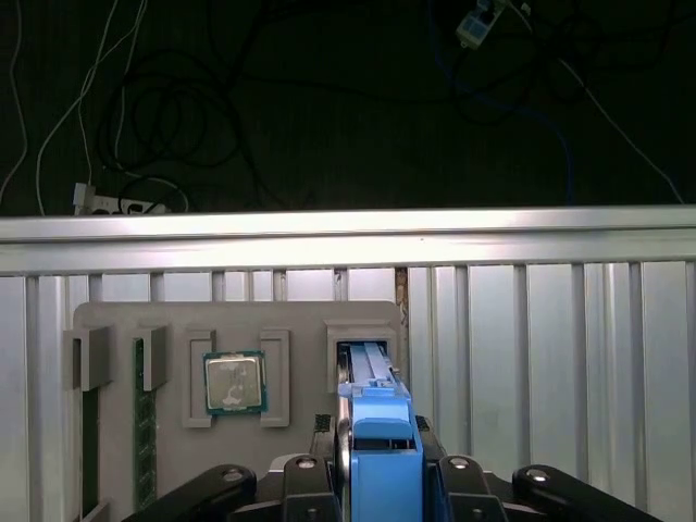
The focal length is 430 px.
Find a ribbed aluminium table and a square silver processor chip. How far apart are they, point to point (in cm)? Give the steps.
Ribbed aluminium table: pixel (544, 347), depth ≈ 28.7 cm
Square silver processor chip: pixel (235, 382), depth ≈ 25.9 cm
Gap across the image ≈ 20.0 cm
Depth gap = 28.7 − 25.9 = 2.8 cm
Distance = √(gap across the image² + depth gap²) = √(20.0² + 2.8²) = 20.2 cm
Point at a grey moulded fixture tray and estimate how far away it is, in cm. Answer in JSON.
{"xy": [294, 321], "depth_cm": 27.3}
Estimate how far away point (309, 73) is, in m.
1.12
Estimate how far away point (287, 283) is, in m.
0.28
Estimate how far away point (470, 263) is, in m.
0.29
